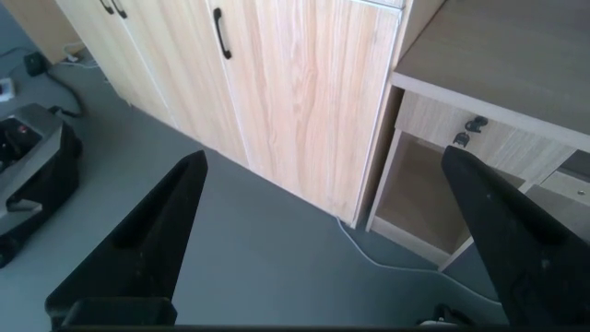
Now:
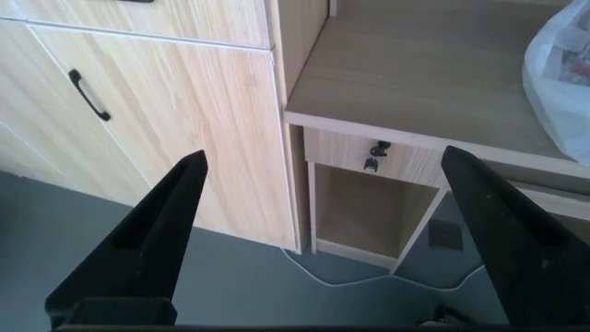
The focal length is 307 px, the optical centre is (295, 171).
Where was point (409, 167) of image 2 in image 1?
[500, 150]
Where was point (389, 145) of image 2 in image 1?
[486, 122]
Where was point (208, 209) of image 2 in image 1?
[284, 163]
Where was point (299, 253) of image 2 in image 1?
[353, 227]
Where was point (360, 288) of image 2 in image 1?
[405, 275]
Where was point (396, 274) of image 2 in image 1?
[445, 272]
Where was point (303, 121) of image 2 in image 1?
[408, 84]
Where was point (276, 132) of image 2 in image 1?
[377, 91]
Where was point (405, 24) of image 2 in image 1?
[527, 17]
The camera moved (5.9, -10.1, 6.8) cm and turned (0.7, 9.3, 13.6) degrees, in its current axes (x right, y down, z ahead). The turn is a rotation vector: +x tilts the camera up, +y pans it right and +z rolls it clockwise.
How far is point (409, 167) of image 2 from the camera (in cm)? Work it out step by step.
In image 1: (500, 150)
Lens distortion: small
Corrected for the turn = (500, 150) rotated by (-0.7, -9.3, -13.6) degrees = (426, 117)
Shift in y = 117 − 167 = -50 px
Pixels from centre = 117 − 171 = -54 px
Depth = (focal length × move down − pixels from centre × move ahead) ÷ shift = (307 × (-10.1) − (-54) × 6.8) ÷ (-50) = (-3100.7 − (-367.2)) ÷ (-50) = -2733.5 ÷ (-50) = 54.7 cm
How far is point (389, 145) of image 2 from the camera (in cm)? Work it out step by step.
In image 1: (486, 122)
Lens distortion: small
Corrected for the turn = (486, 122) rotated by (-0.7, -9.3, -13.6) degrees = (408, 95)
Shift in y = 95 − 145 = -50 px
Pixels from centre = 95 − 171 = -76 px
Depth = (focal length × move down − pixels from centre × move ahead) ÷ shift = (307 × (-10.1) − (-76) × 6.8) ÷ (-50) = (-3100.7 − (-516.8)) ÷ (-50) = -2583.9 ÷ (-50) = 51.7 cm
